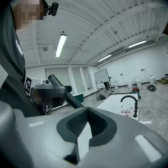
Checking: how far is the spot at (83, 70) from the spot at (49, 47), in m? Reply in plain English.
Going straight from the spot at (83, 70) to the spot at (49, 47) covers 3.43 m.
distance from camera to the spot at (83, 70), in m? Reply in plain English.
The picture puts the spot at (83, 70) at a depth of 4.53 m.
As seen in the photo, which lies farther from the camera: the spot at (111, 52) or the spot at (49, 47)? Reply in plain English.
In this photo, of the spot at (111, 52) and the spot at (49, 47), the more distant one is the spot at (111, 52).
